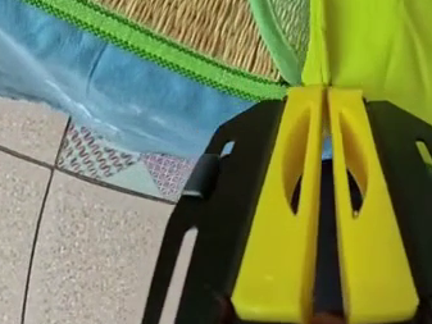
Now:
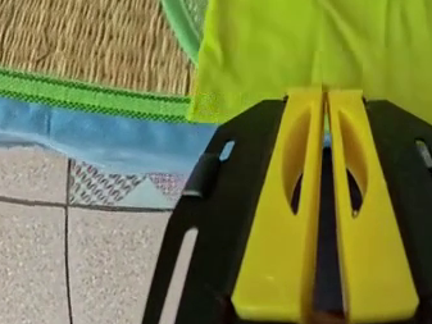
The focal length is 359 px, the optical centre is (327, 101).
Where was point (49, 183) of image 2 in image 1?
[42, 141]
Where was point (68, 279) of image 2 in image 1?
[36, 242]
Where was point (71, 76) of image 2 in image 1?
[138, 18]
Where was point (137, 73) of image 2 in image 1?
[206, 36]
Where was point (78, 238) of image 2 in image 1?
[57, 204]
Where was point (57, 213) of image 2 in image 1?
[41, 172]
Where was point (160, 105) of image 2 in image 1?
[222, 74]
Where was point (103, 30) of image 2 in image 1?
out of view
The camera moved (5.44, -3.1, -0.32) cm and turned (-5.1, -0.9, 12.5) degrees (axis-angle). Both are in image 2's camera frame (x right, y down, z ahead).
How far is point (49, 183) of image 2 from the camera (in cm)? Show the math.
Same point in image 1: (42, 141)
Lens distortion: too large to triangulate
Depth ~ 79.5 cm
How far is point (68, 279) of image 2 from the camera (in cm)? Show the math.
Same point in image 1: (36, 242)
Lens distortion: too large to triangulate
Depth ~ 76.8 cm
